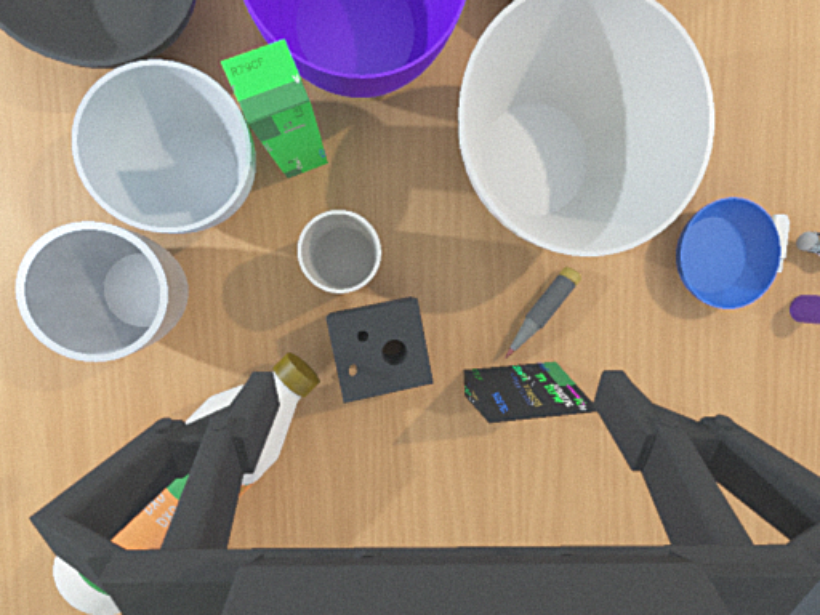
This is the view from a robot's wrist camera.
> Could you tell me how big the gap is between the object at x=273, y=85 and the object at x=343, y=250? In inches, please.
1.7
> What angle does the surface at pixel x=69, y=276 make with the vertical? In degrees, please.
11
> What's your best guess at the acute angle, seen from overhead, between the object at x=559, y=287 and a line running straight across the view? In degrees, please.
51
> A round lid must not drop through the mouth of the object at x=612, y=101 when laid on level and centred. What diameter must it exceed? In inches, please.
6.0
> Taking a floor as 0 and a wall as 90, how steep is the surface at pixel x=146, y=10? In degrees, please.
0
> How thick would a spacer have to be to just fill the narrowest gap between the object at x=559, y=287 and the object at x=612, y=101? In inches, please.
1.3
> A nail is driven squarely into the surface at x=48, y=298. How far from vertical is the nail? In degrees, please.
86
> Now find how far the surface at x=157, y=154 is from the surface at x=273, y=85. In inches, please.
5.6
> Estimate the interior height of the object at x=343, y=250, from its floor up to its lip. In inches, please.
2.1
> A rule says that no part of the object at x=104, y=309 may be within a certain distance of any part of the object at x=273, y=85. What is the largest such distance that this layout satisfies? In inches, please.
3.5
